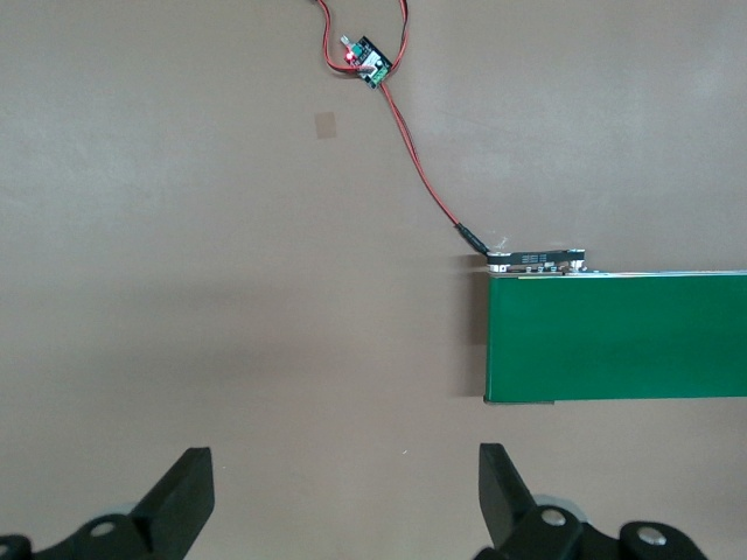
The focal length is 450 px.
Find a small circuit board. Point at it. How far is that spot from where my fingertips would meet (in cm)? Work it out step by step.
Where the fingertips would meet: pixel (348, 456), depth ≈ 16.4 cm
Small circuit board: pixel (364, 55), depth ≈ 51.9 cm
Forward = object depth - fingertip depth = 51.9 - 16.4 = 35.5 cm
Right of the fingertips ≈ -0.4 cm
Down from the fingertips ≈ -32.7 cm
Total distance = √(forward² + right² + down²) = √(35.5² + (-0.4)² + (-32.7)²) = 48.3 cm
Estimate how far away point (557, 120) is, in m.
0.542
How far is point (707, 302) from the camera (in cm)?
51.4
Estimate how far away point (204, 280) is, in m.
0.572
